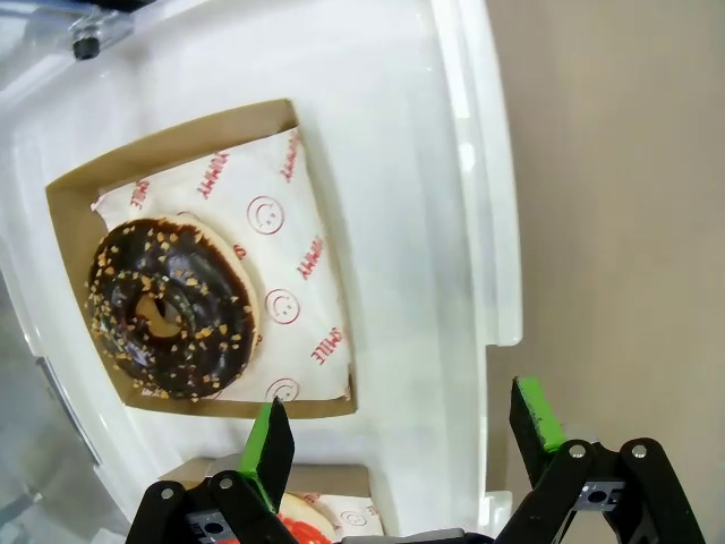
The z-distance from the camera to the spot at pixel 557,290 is 17.5cm.
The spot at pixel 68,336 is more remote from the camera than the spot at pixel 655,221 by 7.4cm.
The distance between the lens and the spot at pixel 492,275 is 15.3cm.
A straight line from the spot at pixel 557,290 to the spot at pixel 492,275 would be 4.6cm long.
